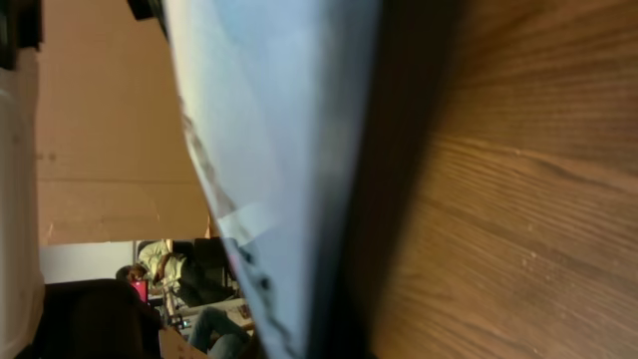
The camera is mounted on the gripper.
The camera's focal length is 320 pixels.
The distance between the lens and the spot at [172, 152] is 789 millimeters.
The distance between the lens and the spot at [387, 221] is 420 millimeters.
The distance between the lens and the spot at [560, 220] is 255 millimeters.
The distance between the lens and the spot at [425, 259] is 371 millimeters.
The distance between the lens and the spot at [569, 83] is 252 millimeters.
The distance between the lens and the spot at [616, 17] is 229 millimeters.
